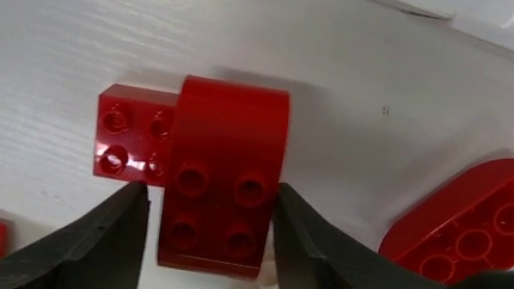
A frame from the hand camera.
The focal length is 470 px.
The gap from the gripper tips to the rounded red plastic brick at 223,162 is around 1.8 cm.
